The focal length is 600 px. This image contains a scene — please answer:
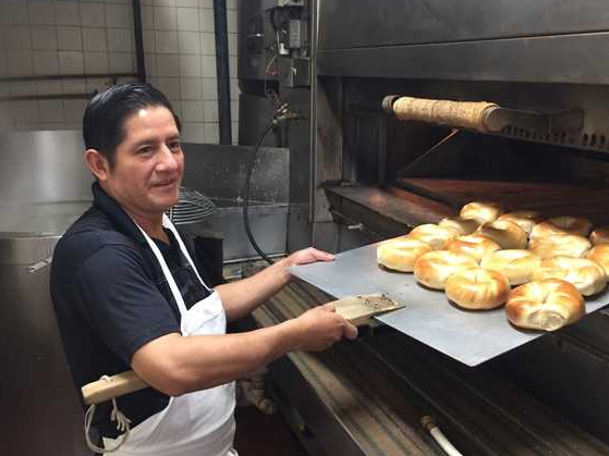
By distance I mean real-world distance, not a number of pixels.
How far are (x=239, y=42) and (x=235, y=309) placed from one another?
244cm

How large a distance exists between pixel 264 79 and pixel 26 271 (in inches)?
63.0

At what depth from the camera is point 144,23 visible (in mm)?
3685

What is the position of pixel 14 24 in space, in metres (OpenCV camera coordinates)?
(-1.63, -1.15, 3.47)

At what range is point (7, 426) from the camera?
2.19 meters

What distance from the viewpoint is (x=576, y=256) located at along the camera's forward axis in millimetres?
1253

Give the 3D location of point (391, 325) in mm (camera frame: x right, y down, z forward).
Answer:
(154, 173, 1055)

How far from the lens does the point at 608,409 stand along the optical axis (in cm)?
102

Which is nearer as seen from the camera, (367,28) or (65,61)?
(367,28)

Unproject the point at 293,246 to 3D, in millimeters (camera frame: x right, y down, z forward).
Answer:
(-40, 70, 2250)

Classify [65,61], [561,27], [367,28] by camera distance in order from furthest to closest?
[65,61], [367,28], [561,27]

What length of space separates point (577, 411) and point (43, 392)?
1801 mm

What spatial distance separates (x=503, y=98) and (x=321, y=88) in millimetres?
754

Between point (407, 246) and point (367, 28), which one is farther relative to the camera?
point (367, 28)

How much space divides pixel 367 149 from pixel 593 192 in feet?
2.35

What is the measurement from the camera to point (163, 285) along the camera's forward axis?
4.16 ft

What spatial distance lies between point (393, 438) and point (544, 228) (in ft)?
2.12

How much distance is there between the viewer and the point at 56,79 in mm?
3594

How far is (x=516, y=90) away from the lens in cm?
127

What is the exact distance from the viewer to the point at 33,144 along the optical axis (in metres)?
2.66

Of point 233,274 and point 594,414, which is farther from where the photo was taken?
point 233,274

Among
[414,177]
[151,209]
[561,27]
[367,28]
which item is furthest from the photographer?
[414,177]

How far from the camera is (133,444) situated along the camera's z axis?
1.28m
